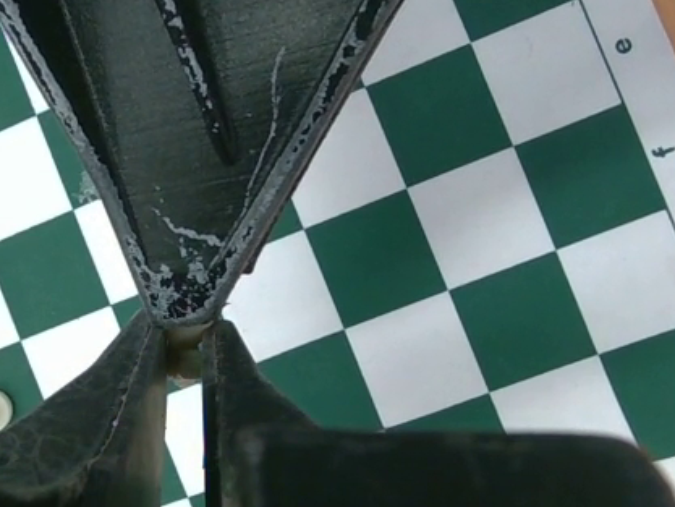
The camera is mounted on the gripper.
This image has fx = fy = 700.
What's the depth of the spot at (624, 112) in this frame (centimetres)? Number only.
24.4
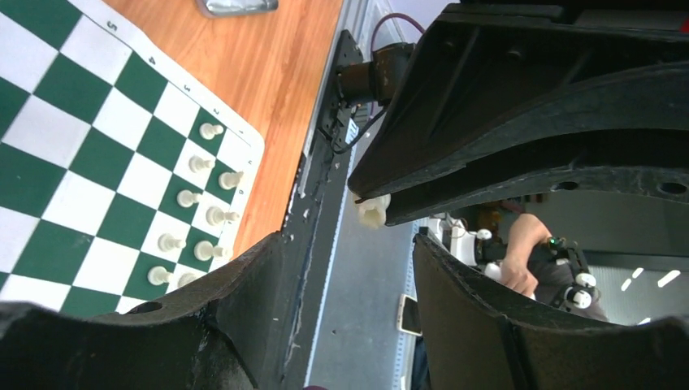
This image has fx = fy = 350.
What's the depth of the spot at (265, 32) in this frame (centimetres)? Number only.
43.0
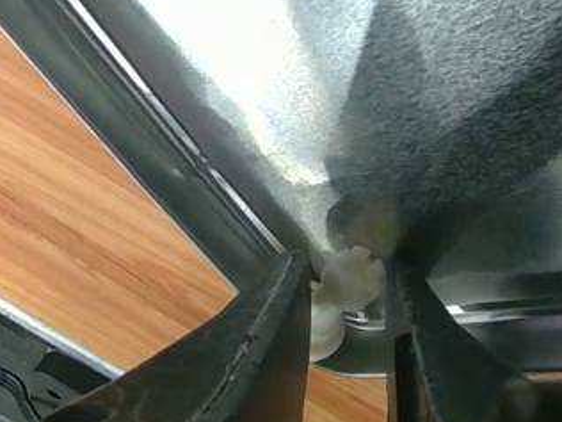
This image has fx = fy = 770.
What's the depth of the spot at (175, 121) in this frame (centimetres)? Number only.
15.0
